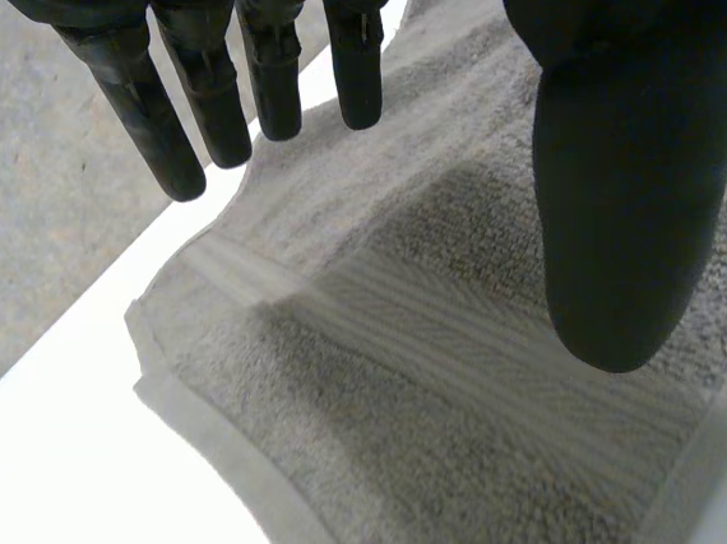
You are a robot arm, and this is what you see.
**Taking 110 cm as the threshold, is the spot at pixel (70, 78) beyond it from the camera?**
no

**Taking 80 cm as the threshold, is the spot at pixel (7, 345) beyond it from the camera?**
no

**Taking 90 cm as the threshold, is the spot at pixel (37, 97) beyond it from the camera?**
no

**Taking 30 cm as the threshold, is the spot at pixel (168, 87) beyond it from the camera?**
yes

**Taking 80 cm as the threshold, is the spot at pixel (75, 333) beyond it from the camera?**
no

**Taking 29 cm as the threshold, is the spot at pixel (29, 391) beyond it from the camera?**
yes

